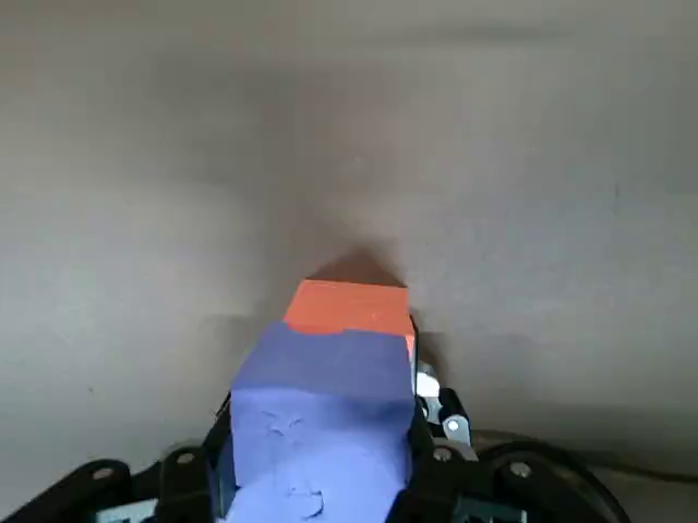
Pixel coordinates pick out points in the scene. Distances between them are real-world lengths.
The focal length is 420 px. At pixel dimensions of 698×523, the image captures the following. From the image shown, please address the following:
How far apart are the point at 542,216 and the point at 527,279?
1.38 inches

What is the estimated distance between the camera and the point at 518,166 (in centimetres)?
21.0

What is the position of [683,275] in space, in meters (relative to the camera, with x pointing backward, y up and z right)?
(-0.220, -0.006, 0.175)

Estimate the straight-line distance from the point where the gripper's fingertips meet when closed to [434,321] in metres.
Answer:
0.104

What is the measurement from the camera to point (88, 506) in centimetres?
8.9

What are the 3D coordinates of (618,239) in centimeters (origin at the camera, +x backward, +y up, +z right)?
(-21.7, 1.3, 13.9)

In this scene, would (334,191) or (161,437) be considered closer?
(334,191)

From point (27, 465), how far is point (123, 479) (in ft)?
0.949

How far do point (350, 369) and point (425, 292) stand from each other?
107 millimetres

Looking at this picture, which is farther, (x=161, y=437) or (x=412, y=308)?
(x=161, y=437)

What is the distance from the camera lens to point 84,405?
0.283 m

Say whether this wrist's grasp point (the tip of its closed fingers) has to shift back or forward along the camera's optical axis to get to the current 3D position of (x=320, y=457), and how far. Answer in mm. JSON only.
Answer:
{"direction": "back", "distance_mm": 31}

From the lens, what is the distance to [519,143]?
0.206 meters

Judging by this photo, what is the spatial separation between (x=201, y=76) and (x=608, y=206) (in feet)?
0.705

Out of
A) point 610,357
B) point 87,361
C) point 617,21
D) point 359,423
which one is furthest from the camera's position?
point 87,361

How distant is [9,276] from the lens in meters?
0.256

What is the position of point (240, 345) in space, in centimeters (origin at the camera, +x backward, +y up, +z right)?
(-25.7, -5.0, -6.7)

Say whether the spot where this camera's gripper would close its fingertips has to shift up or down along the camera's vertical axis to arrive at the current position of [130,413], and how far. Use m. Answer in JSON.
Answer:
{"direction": "down", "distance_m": 0.046}

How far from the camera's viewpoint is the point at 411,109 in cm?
20.6

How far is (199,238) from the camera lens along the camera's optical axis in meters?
0.237

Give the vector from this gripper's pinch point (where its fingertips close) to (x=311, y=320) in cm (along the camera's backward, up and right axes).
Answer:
(-2.3, 3.0, -0.8)

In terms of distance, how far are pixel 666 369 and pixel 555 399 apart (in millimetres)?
62

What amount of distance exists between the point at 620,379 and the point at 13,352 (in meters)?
0.378

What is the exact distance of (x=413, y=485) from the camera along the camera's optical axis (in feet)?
0.306

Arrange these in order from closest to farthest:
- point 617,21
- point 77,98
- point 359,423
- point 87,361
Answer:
point 359,423
point 617,21
point 77,98
point 87,361

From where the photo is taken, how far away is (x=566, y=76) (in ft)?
0.641

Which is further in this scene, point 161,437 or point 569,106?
point 161,437
